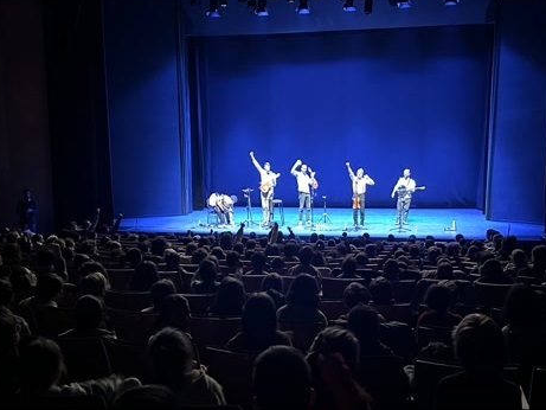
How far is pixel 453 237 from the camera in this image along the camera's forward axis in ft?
46.1

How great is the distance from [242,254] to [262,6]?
6.35 meters

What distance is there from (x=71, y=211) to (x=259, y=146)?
6821 mm

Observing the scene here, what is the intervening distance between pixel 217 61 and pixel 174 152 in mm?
4225

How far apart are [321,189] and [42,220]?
900 centimetres

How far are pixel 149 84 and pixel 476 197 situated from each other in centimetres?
1094

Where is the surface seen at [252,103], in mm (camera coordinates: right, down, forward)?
(-690, -3469, 19871)

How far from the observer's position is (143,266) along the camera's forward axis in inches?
242

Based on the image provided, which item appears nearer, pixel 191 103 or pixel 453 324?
pixel 453 324

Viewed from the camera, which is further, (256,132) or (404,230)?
(256,132)

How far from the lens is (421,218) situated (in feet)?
56.5

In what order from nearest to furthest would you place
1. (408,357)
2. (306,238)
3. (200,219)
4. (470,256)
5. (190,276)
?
(408,357), (190,276), (470,256), (306,238), (200,219)

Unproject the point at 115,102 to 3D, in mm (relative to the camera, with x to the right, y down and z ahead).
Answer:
(-4558, -2965, 16791)

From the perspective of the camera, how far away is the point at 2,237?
35.5 ft

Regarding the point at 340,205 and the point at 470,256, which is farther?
the point at 340,205

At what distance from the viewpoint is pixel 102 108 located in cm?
1580

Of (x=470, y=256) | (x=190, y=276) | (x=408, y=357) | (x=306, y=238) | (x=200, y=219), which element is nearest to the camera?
(x=408, y=357)

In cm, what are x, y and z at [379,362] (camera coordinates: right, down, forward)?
(63, 92, 345)

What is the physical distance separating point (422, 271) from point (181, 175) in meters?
11.5

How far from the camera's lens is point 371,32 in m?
18.7

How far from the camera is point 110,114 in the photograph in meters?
16.8

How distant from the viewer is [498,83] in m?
16.2

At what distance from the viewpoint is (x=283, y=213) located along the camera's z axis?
18181 mm
